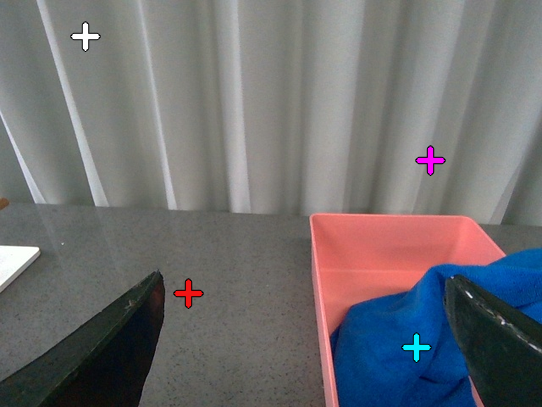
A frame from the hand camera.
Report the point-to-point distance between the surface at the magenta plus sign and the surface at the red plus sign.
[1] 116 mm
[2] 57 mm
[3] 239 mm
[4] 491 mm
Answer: 4
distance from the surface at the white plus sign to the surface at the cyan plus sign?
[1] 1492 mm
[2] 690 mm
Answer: 2
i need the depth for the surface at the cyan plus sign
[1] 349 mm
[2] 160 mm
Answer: 1
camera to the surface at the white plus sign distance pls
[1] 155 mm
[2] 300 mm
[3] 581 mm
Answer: 3
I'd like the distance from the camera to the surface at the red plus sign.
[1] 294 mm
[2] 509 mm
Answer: 2
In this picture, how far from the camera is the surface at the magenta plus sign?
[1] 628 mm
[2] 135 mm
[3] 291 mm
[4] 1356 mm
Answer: 1
